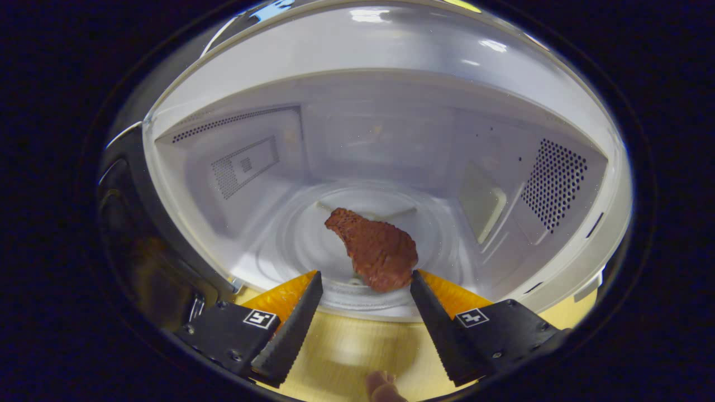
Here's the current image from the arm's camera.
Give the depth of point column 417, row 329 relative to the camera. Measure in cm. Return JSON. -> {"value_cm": 14.1}
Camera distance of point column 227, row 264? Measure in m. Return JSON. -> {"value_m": 0.151}
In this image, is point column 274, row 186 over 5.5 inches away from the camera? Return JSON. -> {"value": true}
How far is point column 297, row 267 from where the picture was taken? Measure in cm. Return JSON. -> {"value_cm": 17.4}
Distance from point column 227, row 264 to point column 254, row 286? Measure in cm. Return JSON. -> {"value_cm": 4.2}
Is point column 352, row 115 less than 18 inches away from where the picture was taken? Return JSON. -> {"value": true}
